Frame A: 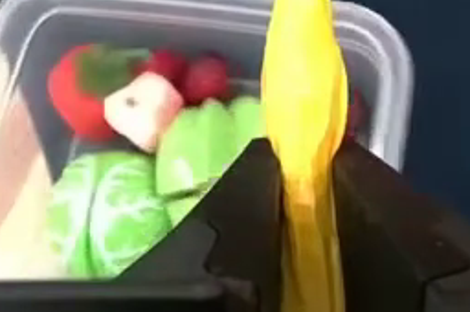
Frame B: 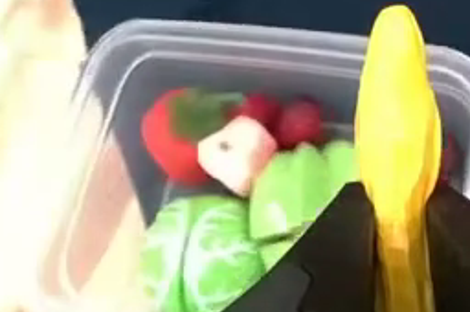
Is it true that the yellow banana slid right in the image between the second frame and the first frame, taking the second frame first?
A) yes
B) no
B)
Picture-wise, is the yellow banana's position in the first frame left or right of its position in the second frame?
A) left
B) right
A)
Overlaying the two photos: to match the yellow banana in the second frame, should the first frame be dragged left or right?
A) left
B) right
B)
